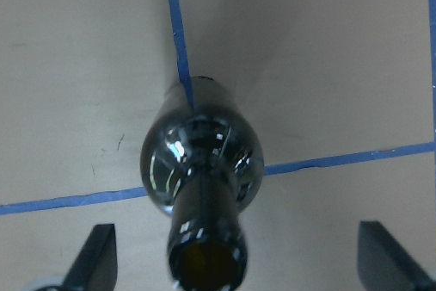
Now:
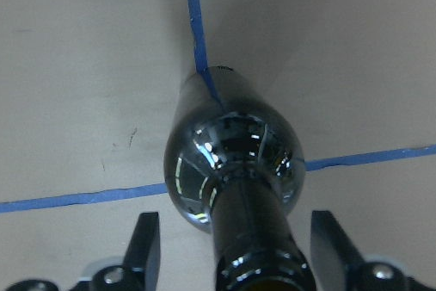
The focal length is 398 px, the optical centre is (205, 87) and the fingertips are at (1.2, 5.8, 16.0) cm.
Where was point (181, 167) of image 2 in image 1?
[154, 164]
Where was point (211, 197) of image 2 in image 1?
[175, 187]
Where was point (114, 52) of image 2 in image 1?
[103, 64]
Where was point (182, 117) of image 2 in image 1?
[157, 120]
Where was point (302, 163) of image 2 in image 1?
[260, 161]
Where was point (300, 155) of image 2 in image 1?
[259, 154]
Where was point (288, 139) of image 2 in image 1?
[249, 140]
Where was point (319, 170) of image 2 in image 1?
[294, 172]
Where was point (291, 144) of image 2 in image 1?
[252, 144]
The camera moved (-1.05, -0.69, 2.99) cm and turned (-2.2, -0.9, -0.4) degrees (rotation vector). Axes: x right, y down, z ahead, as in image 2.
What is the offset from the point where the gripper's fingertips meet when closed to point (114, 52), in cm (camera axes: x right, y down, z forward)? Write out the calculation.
Match in image 1: (103, 64)
Lens distortion: small
Without the rotation = (103, 64) rotated by (2.2, 0.9, 0.4) degrees = (110, 48)
Shift in x = 110 - 114 = -4 px, too small to triangulate
Estimated depth: about 33.8 cm
Right of the camera = (x - centre x) * depth / focal length = (114 - 205) * 33.8 / 398 = -7.7 cm
Down from the camera = (y - centre y) * depth / focal length = (52 - 87) * 33.8 / 398 = -3.0 cm
From the fingertips = (right, down, depth) - fingertips = (-7.7, -3.0, 33.8) - (1.2, 5.8, 16.0) = (-8.9, -8.8, 17.8) cm
Between the fingers? no
